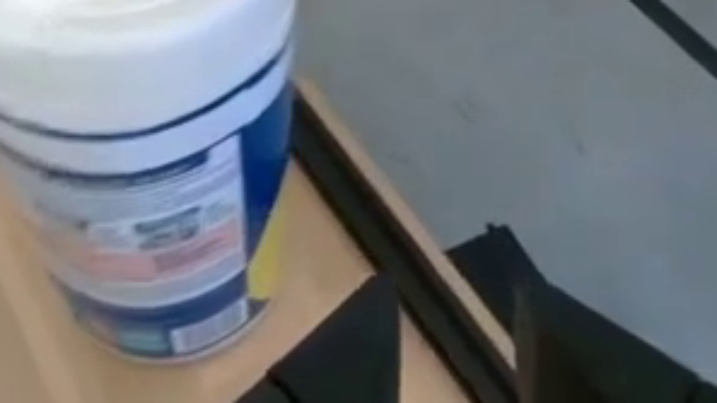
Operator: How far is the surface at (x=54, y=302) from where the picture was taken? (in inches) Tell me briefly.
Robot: The camera is separated from the surface at (x=54, y=302) by 14.9 in.
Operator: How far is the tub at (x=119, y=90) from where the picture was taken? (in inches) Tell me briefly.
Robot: The camera is separated from the tub at (x=119, y=90) by 8.1 in.
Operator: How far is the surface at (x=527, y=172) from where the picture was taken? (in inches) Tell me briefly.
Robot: The camera is separated from the surface at (x=527, y=172) by 59.1 in.
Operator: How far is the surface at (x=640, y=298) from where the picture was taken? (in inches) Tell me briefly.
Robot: The camera is separated from the surface at (x=640, y=298) by 54.4 in.
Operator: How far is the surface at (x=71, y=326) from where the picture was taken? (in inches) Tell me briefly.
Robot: The camera is separated from the surface at (x=71, y=326) by 14.7 in.
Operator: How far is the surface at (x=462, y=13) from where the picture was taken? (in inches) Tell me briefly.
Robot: The camera is separated from the surface at (x=462, y=13) by 67.6 in.
